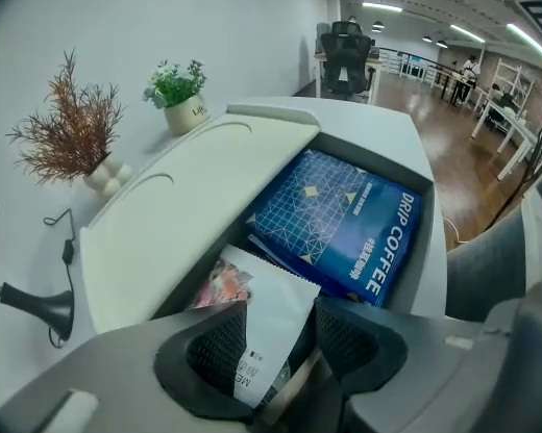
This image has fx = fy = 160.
> Distance of the blue drip-coffee packet at <340, 225> from camera < 40 mm?
No.
> Can you tell how far point <320, 184> is from the camera? Give it in millimetres.
122
> depth from camera for point <175, 232>
Give it in millimetres.
94
> How far off is the white packet at <266, 307> from whoever took this picture? Give it in millimetres.
96
> Measured from the camera, is point <360, 260> farther than point <191, 139>?
No.
> Give me the range from the camera to point <273, 71>. Give it in millimetres.
1544
